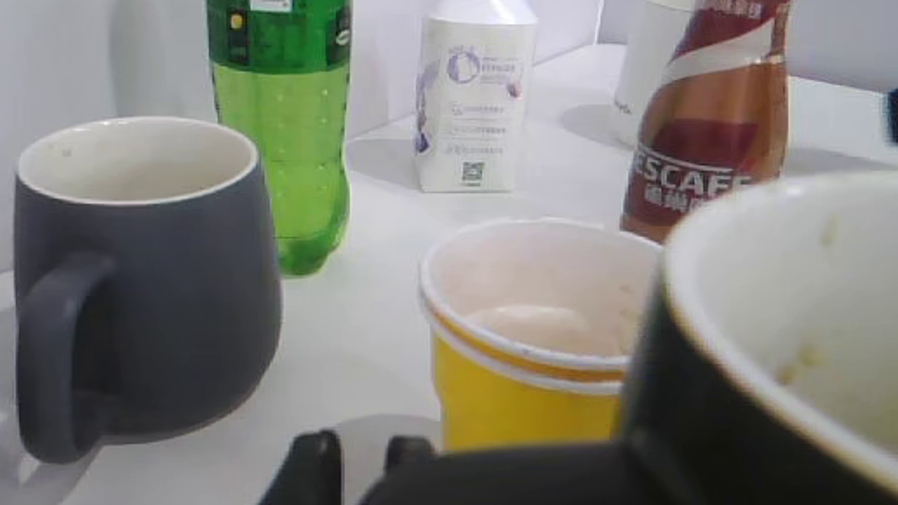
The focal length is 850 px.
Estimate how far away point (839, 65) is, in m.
0.69
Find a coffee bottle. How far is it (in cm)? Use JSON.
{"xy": [714, 121], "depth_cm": 34.7}
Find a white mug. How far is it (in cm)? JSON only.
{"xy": [663, 16], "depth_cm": 50.5}
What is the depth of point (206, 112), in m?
0.46
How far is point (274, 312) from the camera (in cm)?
29.7
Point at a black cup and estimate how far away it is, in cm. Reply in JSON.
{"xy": [145, 262], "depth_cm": 25.4}
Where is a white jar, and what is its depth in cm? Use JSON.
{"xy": [477, 30], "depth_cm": 43.4}
